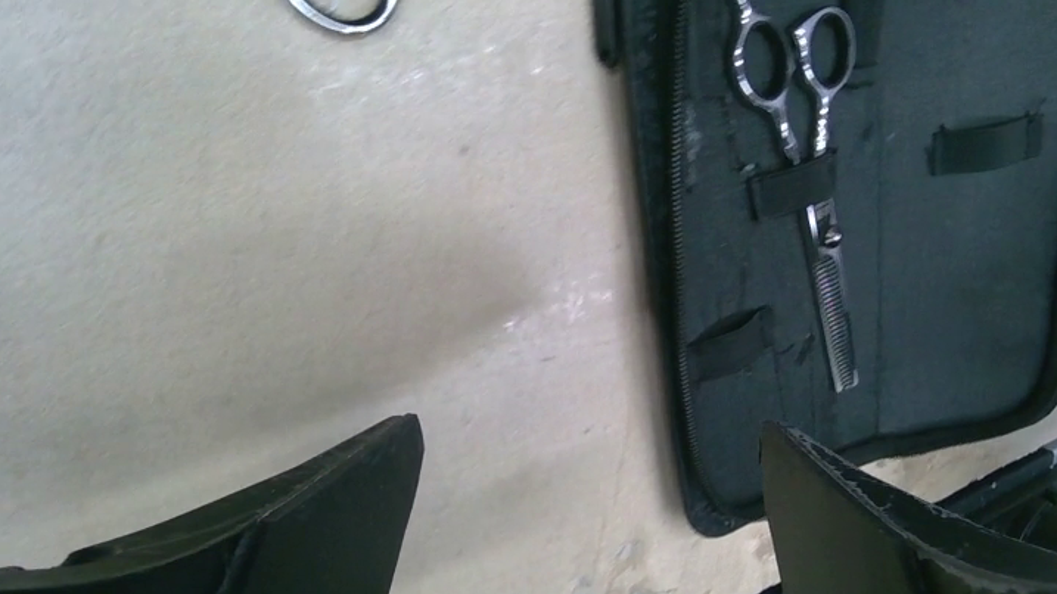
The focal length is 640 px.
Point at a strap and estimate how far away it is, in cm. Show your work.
Location: (978, 148)
Opposite edges: (983, 123), (990, 169)
Apparent span = sqrt((990 - 983)^2 + (169 - 123)^2) = 47 px
True span ≈ 1.8 cm
Depth = focal length * true span / apparent span = 640 * 1.8 / 47 = 24.5 cm
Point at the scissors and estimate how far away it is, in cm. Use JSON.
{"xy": [821, 232], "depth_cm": 22.8}
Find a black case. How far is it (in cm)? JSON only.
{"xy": [969, 103], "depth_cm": 23.6}
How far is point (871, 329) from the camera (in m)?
0.26
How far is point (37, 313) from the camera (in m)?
0.14
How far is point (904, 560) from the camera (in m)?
0.07
